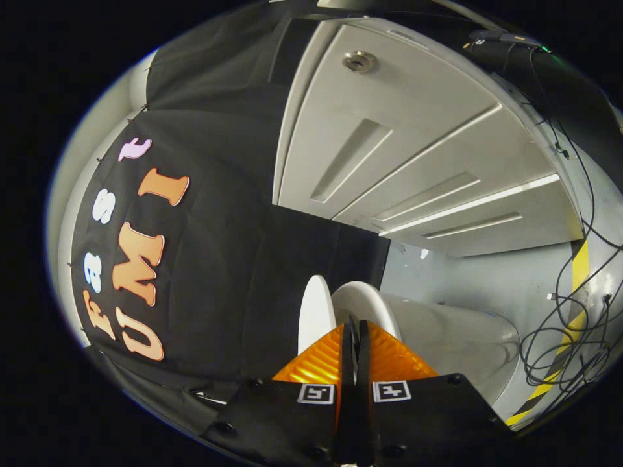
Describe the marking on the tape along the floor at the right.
yellow and black stripes
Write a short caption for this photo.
A gripper's fisheye view of a white cabinet beside a black cloth backdrop with colourful letters.
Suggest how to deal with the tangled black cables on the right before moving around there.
untangle and coil them neatly
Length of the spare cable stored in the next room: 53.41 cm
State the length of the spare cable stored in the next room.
53.41 cm
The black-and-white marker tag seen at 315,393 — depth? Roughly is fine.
around 6 centimeters
